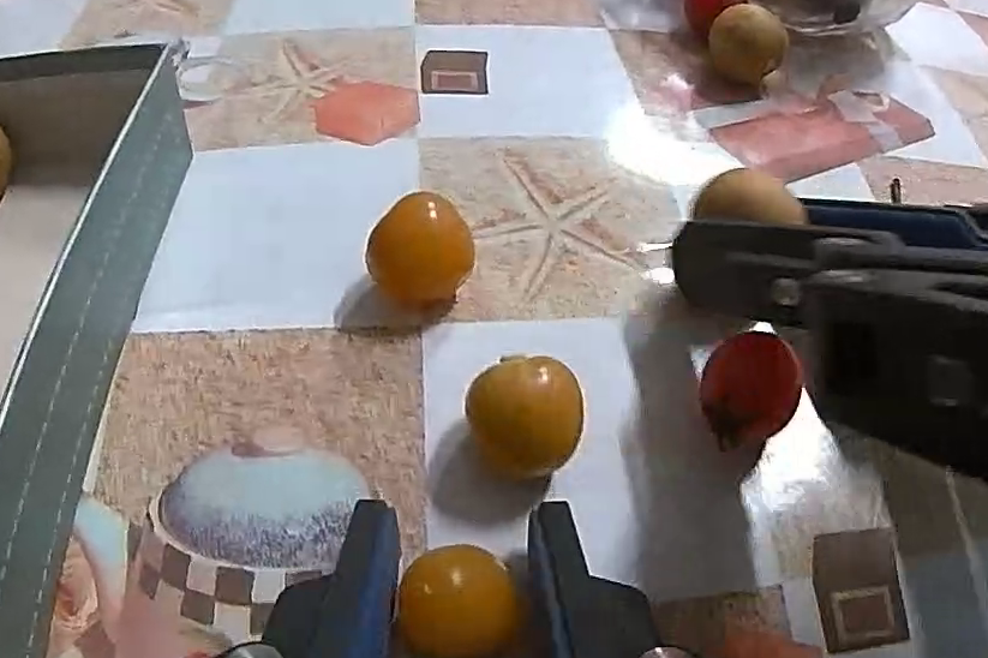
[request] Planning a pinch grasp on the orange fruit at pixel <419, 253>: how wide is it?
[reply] 2.2cm
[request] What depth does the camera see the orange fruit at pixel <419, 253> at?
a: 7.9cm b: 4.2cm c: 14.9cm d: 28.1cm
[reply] c
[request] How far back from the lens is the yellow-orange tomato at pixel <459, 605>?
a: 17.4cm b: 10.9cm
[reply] b
